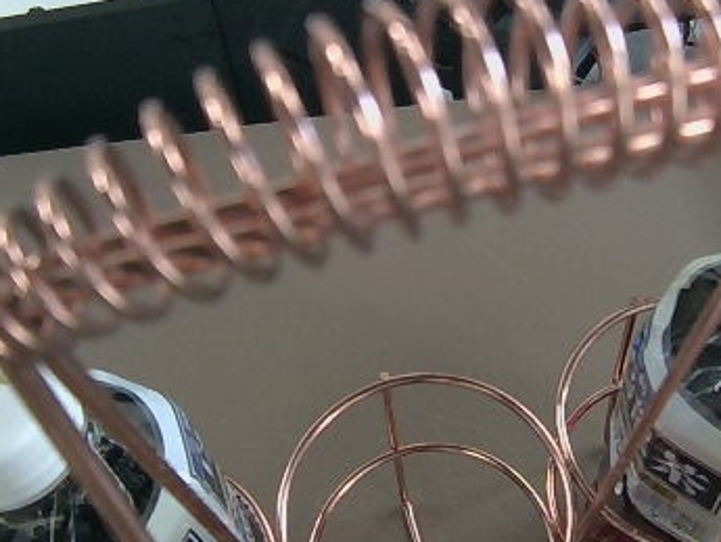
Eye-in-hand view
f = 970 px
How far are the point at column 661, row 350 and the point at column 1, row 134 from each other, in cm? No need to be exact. 44 cm
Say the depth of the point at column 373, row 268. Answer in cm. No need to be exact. 46 cm
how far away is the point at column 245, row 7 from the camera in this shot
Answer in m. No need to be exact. 0.52 m
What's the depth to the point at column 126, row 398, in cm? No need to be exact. 24 cm
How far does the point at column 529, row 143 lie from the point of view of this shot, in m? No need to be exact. 0.08 m
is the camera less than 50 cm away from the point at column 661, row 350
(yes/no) Yes
